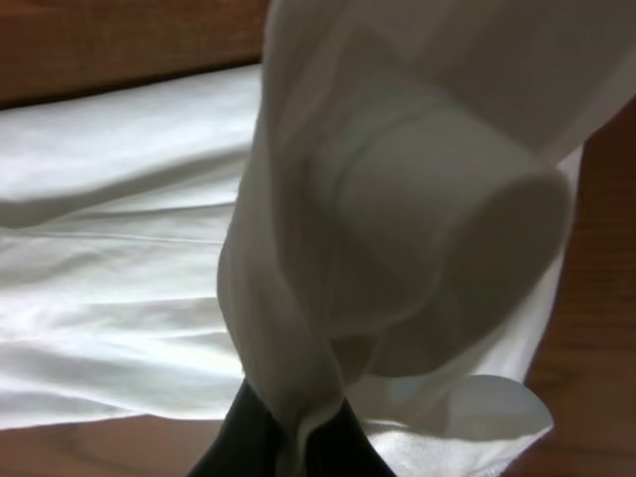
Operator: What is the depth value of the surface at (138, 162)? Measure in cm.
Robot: 17.5 centimetres.
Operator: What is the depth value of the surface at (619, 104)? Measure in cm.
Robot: 16.9 centimetres.
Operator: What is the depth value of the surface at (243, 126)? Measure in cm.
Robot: 17.0 centimetres.
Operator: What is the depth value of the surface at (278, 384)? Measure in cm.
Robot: 7.8 centimetres.
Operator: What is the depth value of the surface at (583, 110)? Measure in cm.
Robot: 16.9 centimetres.
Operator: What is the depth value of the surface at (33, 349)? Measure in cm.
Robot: 20.9 centimetres.
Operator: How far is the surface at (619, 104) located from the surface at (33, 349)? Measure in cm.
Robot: 28.3 centimetres.
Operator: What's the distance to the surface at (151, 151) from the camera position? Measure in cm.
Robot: 17.3 centimetres.
